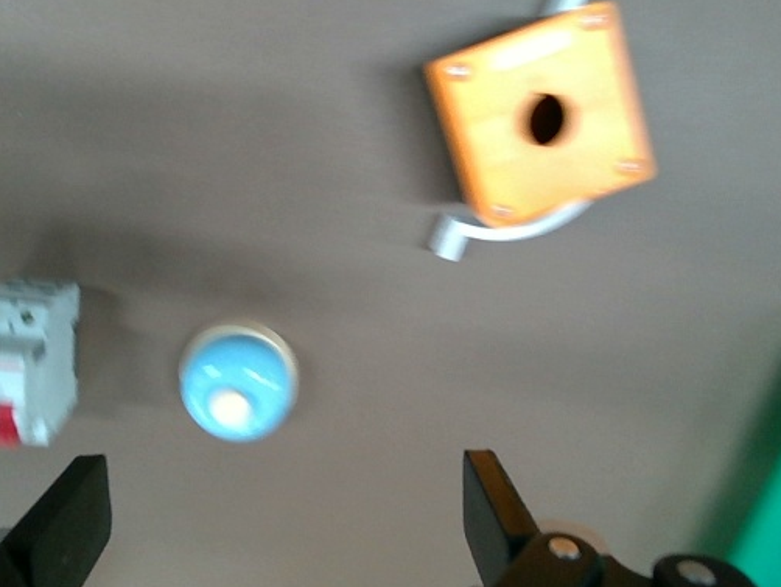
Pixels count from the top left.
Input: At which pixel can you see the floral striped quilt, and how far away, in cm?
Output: Not found
